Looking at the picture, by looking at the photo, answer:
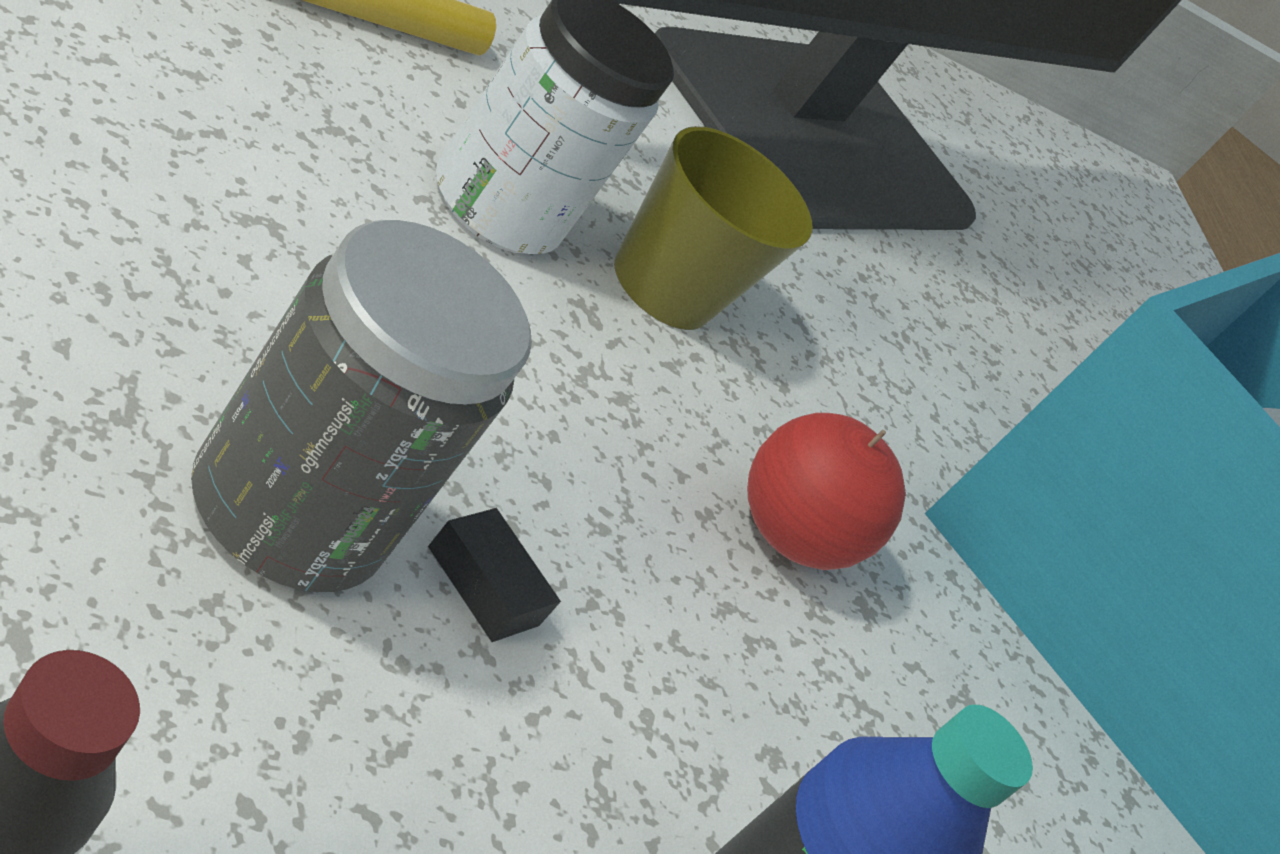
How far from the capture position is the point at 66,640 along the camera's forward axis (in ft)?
1.91

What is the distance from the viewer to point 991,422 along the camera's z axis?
1034 millimetres

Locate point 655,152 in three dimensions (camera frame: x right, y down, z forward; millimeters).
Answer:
(9, -159, 1022)

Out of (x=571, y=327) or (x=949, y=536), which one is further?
(x=949, y=536)

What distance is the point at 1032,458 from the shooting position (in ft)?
2.90

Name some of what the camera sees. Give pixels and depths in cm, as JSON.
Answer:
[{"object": "block", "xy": [494, 574], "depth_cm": 69.1}, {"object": "jar", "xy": [554, 124], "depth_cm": 81.7}]

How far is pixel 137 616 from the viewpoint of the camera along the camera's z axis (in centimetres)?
60.5

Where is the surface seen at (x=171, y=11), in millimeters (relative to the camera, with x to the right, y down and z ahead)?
(-225, -199, 848)

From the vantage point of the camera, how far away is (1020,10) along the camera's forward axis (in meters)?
1.15

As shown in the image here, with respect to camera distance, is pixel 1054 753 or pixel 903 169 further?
pixel 903 169

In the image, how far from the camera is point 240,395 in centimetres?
62.8

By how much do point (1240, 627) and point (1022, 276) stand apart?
40.9 centimetres

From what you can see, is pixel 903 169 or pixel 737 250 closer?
pixel 737 250

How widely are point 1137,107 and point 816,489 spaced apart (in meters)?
0.79

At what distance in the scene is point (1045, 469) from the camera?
881mm

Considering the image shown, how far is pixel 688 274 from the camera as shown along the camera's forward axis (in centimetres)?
88.1

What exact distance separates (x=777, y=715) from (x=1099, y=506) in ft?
0.71

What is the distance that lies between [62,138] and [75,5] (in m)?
0.10
